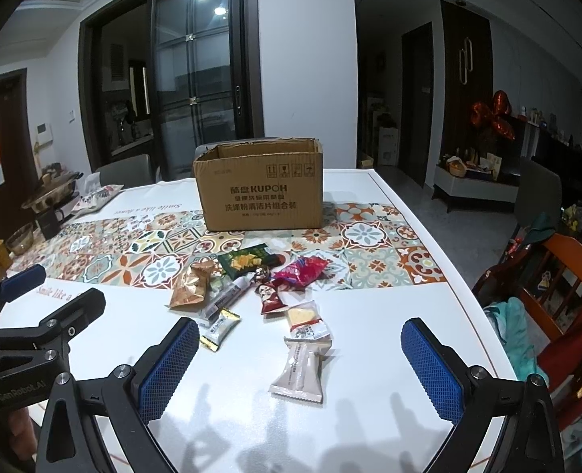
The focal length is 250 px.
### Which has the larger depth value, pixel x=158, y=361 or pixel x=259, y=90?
pixel x=259, y=90

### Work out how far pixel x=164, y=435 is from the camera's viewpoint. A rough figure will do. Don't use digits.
six inches

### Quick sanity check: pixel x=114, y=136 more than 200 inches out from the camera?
no

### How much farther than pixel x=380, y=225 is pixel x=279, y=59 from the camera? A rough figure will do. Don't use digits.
twenty-nine inches

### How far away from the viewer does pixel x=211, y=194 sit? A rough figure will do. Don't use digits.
seventeen inches

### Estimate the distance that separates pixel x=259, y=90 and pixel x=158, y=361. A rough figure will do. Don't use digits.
sixty-three inches

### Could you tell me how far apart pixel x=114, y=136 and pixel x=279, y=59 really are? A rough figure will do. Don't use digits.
ninety-five inches

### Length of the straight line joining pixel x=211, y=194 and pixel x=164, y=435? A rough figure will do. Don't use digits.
sixteen inches

